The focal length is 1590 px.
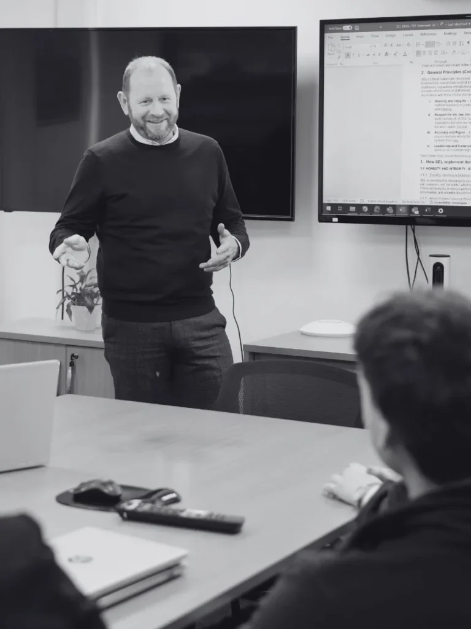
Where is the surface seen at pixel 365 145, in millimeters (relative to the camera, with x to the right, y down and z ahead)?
(530, -688, 6518)

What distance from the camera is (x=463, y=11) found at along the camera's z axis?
6327 millimetres

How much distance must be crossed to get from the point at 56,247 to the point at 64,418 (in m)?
1.15

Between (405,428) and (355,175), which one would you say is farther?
(355,175)

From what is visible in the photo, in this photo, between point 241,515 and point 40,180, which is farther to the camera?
point 40,180

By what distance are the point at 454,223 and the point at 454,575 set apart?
16.5 feet

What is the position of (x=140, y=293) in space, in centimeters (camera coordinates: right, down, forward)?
(-31, -7, 517)

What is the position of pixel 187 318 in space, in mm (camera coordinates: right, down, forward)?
(-154, 13, 5165)

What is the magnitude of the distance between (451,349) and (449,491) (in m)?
0.14

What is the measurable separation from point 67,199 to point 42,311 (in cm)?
305

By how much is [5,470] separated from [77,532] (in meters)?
0.75

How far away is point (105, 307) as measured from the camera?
17.5 ft

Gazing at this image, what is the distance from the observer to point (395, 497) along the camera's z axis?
8.10ft

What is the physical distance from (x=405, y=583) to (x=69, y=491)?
5.20ft

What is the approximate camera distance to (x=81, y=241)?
4.74 metres

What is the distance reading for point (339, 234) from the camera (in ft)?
22.8

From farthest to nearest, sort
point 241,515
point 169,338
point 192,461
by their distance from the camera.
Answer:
point 169,338 > point 192,461 > point 241,515

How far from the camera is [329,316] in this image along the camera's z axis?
703 centimetres

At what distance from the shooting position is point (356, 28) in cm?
643

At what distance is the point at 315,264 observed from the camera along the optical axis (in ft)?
23.2

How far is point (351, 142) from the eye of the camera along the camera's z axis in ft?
21.5

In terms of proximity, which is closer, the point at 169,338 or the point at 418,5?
the point at 169,338

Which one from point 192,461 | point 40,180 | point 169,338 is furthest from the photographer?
point 40,180
